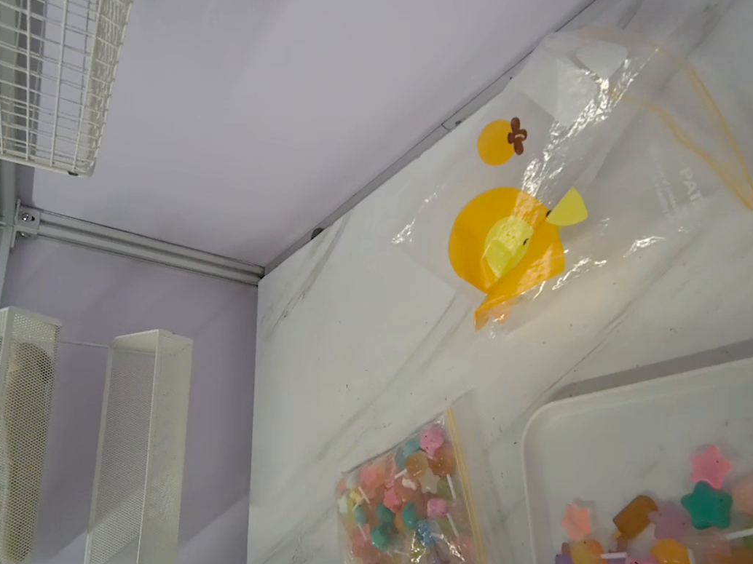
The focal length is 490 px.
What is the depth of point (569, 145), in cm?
33.1
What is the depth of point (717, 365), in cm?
27.0
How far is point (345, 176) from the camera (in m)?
0.633
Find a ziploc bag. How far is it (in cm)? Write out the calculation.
Pixel: (550, 215)
Edge pixels: (505, 87), (609, 264)
Span in pixels = √((609 - 505)² + (264 - 87)²) = 205 px
True span ≈ 13.4 cm
Distance = focal length · true span / span in pixels = 490 · 13.4 / 205 = 32.0 cm
